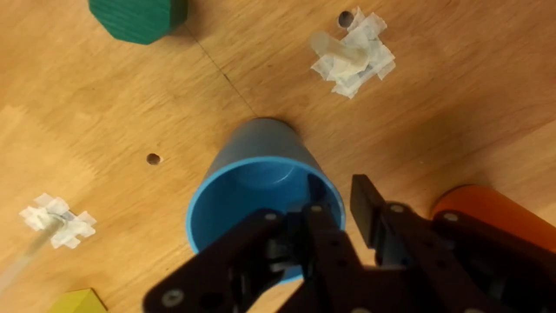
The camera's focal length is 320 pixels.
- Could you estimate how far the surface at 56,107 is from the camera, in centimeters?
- About 21.0cm
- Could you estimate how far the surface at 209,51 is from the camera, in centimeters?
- About 19.7cm
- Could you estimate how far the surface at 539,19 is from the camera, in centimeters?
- About 19.5cm
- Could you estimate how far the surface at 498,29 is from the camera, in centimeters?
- About 19.6cm
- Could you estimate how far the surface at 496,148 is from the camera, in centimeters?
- About 23.6cm
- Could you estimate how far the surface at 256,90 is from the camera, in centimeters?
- About 20.9cm
